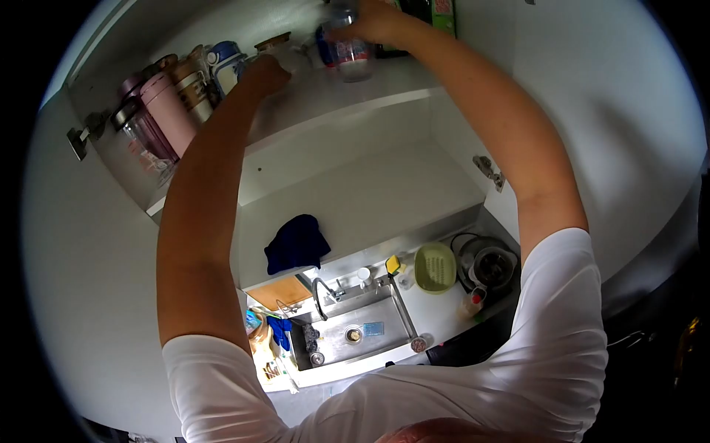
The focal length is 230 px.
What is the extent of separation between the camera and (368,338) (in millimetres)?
1374

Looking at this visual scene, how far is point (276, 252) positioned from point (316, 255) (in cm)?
11.4

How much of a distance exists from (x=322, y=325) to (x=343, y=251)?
3.824 ft

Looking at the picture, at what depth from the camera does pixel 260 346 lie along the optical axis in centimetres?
109.0

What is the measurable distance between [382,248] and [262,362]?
107.5cm

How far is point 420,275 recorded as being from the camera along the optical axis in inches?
52.03

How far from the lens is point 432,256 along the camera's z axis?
140.2cm

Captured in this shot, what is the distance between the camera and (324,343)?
1.373m

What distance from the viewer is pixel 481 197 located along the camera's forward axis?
58.9cm

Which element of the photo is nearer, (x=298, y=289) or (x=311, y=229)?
(x=311, y=229)

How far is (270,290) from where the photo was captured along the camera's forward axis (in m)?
1.189

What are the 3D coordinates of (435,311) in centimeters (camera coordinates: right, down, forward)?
(37.4, 51.0, 120.0)

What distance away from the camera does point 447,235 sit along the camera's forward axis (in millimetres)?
1437

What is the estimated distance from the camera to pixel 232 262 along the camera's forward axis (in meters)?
0.593

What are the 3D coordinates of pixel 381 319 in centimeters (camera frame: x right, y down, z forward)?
(8.1, 65.7, 146.2)

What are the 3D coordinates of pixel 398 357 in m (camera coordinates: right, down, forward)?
(0.150, 0.720, 1.059)

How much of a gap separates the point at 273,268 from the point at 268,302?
881 mm

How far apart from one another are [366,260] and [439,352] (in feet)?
3.341

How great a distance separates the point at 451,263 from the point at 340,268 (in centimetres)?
69.1
